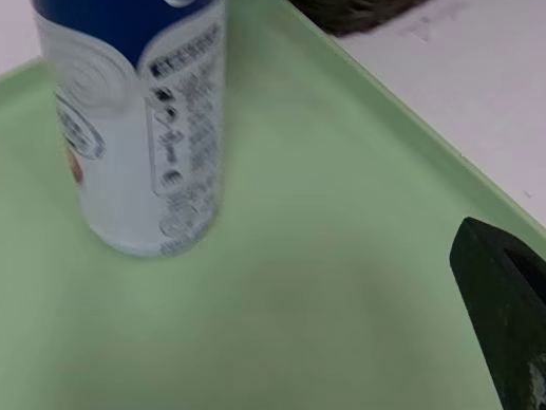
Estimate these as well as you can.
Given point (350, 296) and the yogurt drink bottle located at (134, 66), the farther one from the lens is point (350, 296).
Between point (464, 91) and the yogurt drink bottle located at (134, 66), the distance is 18.5 cm.
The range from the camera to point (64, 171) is 26.5 cm.
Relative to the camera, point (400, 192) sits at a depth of 27.3 cm.
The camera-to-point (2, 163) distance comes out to 26.4 cm.
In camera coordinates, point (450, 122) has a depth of 29.9 cm.
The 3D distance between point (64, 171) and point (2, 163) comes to 2.6 cm.
